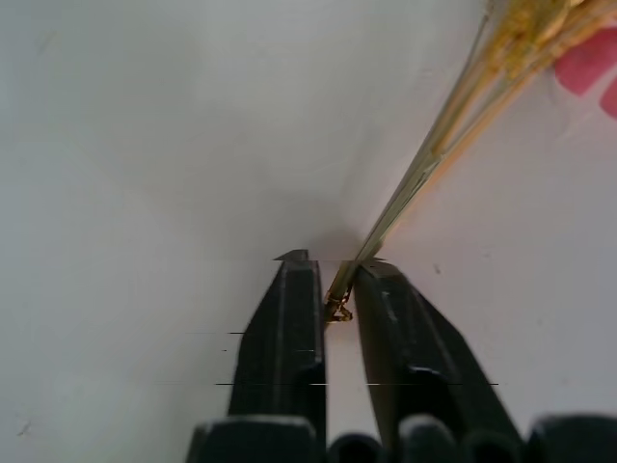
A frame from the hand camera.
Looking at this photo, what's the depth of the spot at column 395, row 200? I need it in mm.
102 mm

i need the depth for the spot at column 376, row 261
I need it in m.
0.091 m

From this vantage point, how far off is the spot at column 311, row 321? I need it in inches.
2.7 in

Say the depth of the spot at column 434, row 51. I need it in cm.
10.3 cm

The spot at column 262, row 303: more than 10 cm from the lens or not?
No

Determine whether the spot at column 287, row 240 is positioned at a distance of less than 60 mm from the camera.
No

